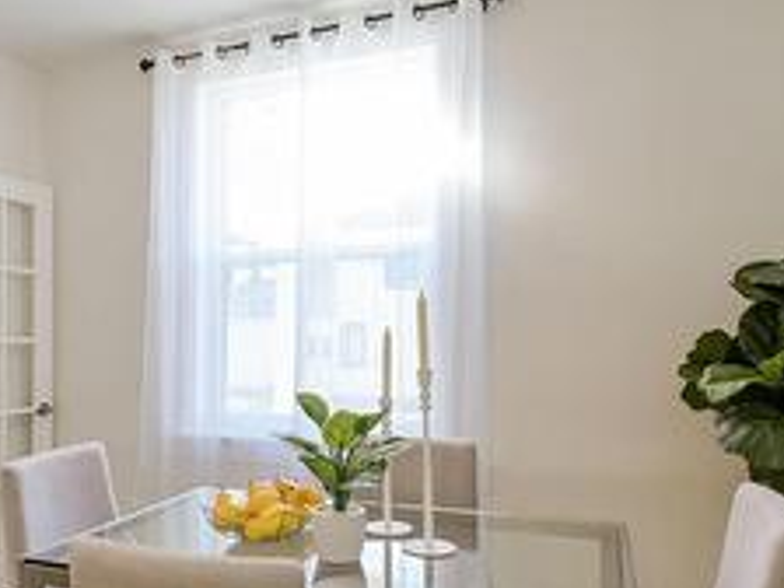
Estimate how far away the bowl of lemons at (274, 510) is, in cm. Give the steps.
Edges: (209, 512), (325, 505)
Real span ≈ 27.3 cm
Span in the image = √((325 - 209)² + (512 - 505)²) = 116 px
Focal length ≈ 780 px
Depth = focal length · real span / span in the image = 780 · 27.3 / 116 = 183.6 cm
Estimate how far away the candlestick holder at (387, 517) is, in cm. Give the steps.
Edges: (388, 403), (387, 539)
Real span ≈ 33.9 cm
Span in the image = √((388 - 387)² + (539 - 403)²) = 136 px
Depth = focal length · real span / span in the image = 780 · 33.9 / 136 = 194.4 cm
